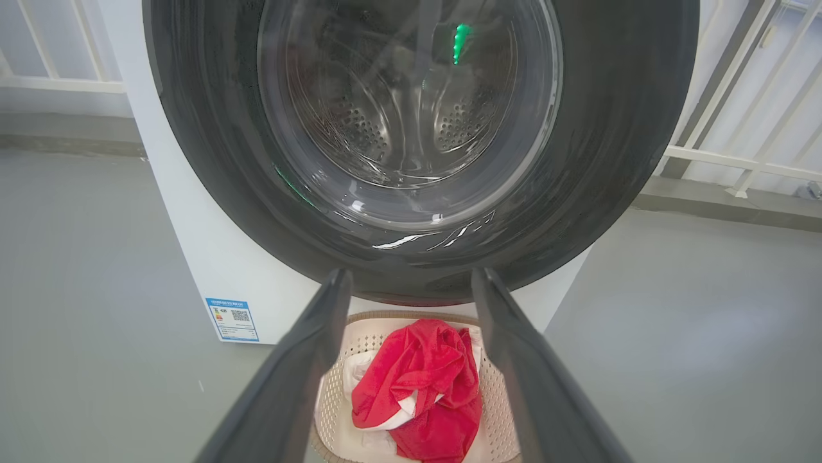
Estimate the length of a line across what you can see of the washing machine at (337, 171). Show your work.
Physical size ≈ 58.2 cm
Opposite edges: (153, 171), (652, 171)
Apparent size = 652 − 153 = 499 px
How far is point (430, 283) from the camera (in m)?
0.44
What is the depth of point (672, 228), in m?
1.30
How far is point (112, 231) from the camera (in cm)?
84.1
